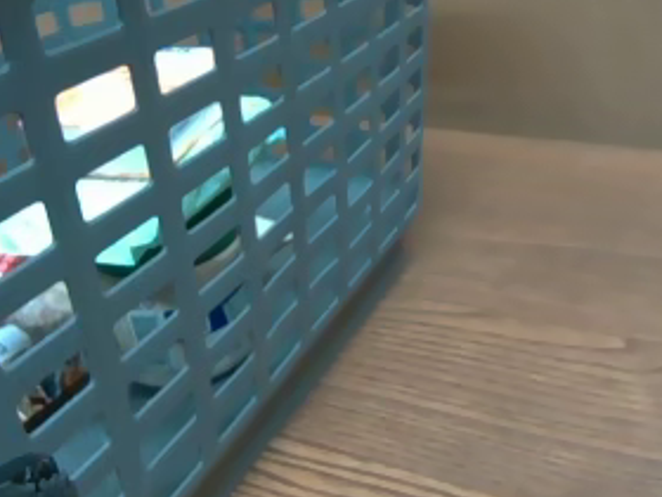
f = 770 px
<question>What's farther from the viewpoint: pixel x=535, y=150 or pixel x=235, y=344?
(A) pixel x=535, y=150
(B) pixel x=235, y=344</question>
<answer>(A) pixel x=535, y=150</answer>
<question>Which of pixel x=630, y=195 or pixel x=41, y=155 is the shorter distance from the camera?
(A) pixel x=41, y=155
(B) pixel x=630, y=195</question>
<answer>(A) pixel x=41, y=155</answer>
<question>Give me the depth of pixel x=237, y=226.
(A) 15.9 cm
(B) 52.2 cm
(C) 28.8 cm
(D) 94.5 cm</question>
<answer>(C) 28.8 cm</answer>
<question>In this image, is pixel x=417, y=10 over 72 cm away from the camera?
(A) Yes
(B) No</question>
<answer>(B) No</answer>
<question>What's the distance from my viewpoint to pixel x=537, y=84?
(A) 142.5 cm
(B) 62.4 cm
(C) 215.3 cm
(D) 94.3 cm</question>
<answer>(B) 62.4 cm</answer>
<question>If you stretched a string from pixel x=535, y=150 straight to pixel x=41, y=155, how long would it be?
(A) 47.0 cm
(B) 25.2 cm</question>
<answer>(A) 47.0 cm</answer>
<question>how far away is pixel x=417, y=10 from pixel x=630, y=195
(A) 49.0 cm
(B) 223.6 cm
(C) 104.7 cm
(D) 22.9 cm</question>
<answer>(D) 22.9 cm</answer>
